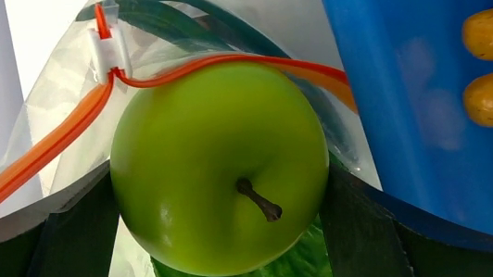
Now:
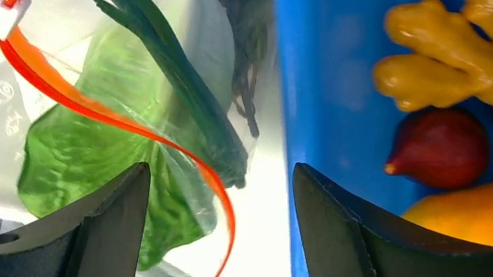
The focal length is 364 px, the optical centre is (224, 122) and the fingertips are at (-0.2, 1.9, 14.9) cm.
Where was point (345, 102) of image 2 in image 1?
[438, 141]
